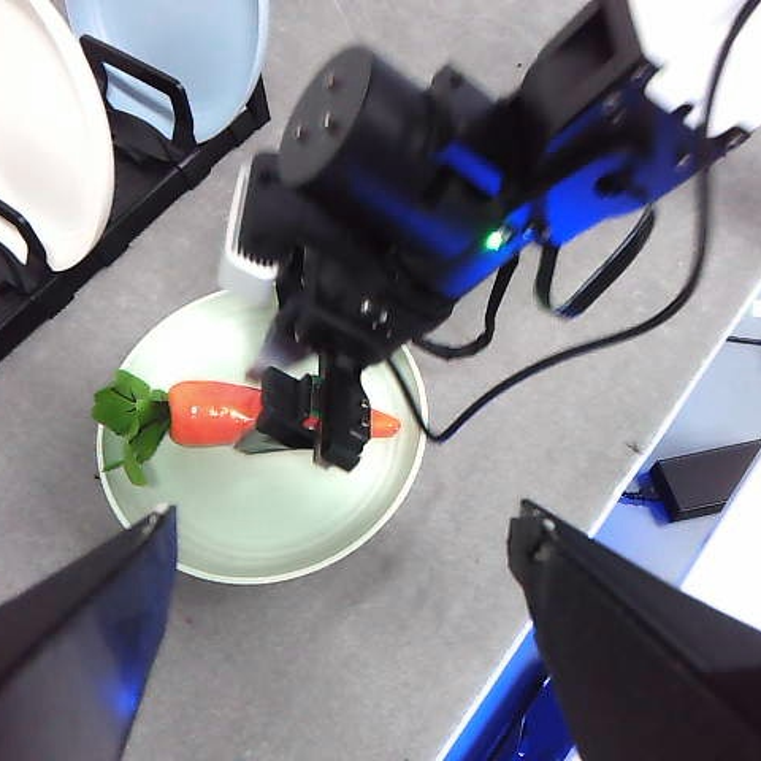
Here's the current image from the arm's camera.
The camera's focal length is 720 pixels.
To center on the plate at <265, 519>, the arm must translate left.
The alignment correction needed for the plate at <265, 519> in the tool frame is 4.8cm to the left and 15.6cm down.
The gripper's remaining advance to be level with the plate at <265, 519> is 26.0cm.
